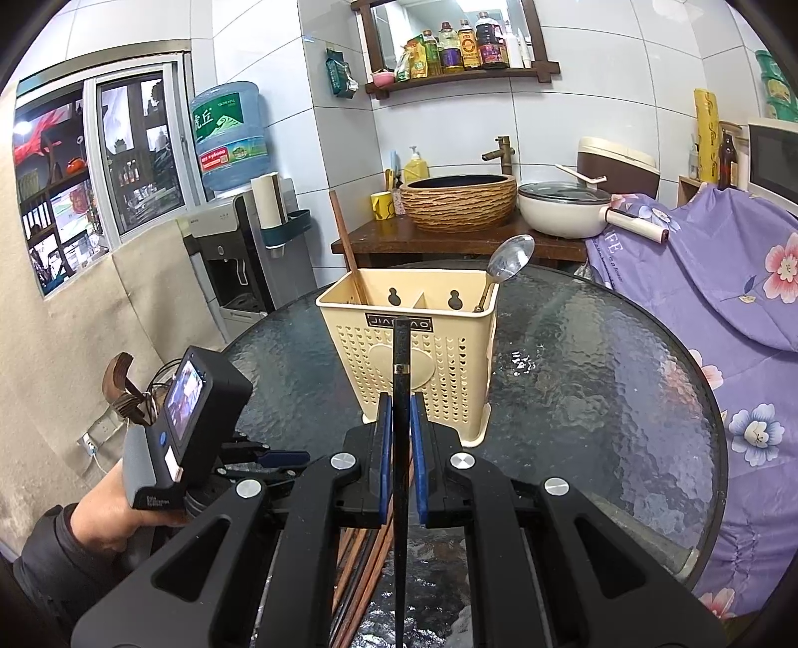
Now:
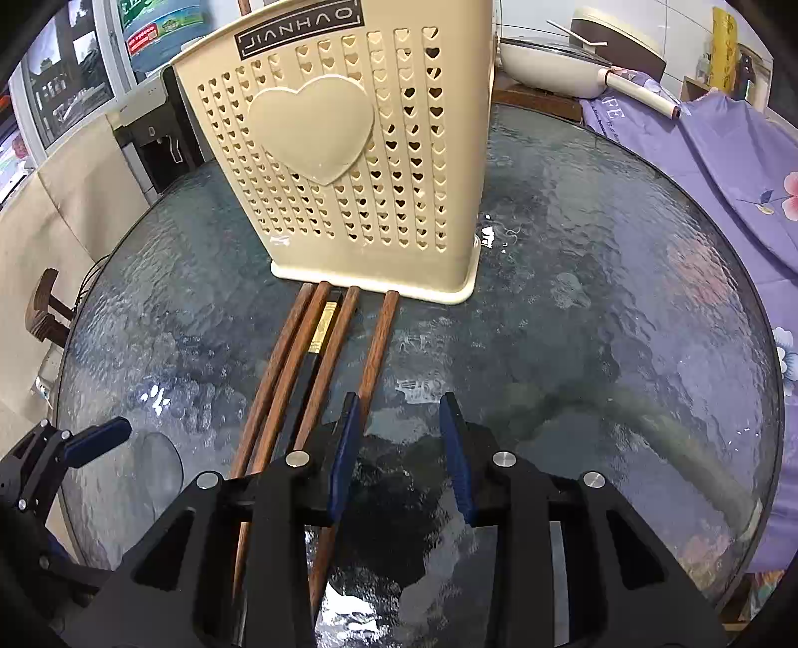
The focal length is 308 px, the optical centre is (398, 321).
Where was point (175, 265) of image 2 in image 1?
[281, 401]
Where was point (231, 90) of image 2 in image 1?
[359, 336]
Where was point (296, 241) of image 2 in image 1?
hidden
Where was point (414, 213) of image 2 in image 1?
[452, 406]
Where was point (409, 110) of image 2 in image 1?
[452, 368]
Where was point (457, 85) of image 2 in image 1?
[473, 358]
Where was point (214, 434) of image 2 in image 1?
hidden
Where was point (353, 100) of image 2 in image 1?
[426, 361]
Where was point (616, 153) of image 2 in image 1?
[606, 302]
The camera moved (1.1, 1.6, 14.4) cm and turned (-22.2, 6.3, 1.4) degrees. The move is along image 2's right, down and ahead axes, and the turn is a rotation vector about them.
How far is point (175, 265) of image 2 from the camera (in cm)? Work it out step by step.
In image 1: (281, 401)
Lens distortion: too large to triangulate
Estimated depth ≈ 22.7 cm
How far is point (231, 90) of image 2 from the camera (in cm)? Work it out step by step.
In image 1: (359, 336)
Lens distortion: too large to triangulate
Estimated depth ≈ 8.7 cm
